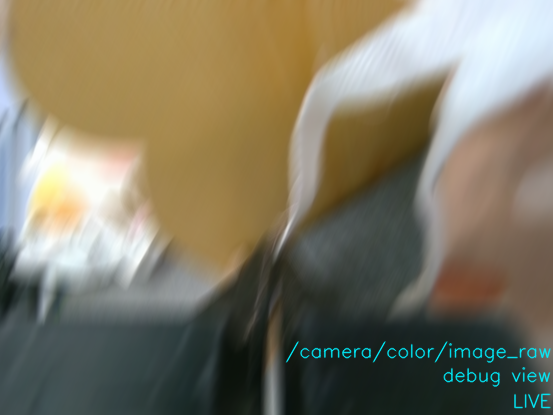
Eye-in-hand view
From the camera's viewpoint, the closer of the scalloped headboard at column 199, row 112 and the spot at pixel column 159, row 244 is the scalloped headboard at column 199, row 112.
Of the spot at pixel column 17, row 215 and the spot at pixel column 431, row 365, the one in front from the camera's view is the spot at pixel column 431, row 365.
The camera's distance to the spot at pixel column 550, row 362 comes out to 0.135 m.
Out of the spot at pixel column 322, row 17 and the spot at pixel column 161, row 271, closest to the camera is the spot at pixel column 322, row 17.
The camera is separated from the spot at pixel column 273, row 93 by 0.133 m.
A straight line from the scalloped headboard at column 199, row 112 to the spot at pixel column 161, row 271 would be 0.241 m long.
